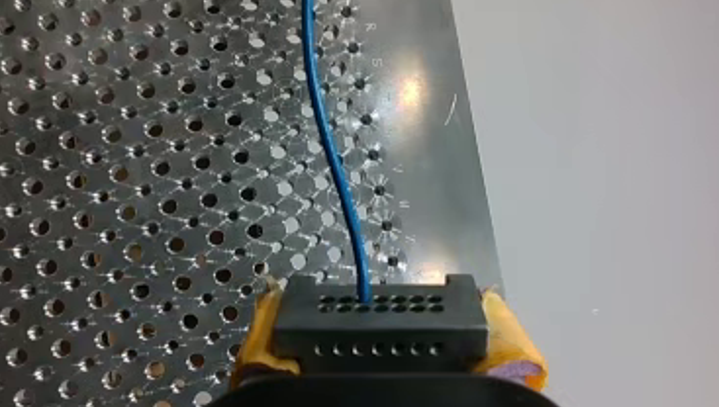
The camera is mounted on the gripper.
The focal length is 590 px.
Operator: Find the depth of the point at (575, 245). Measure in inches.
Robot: 13.8 in
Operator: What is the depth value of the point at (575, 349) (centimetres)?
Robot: 34.6 cm
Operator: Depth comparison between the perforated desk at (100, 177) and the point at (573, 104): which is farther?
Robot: The point at (573, 104)
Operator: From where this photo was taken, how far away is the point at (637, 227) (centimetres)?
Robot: 36.0 cm
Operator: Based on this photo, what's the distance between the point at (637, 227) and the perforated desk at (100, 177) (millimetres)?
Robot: 307 mm
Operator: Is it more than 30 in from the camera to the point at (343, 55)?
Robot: No
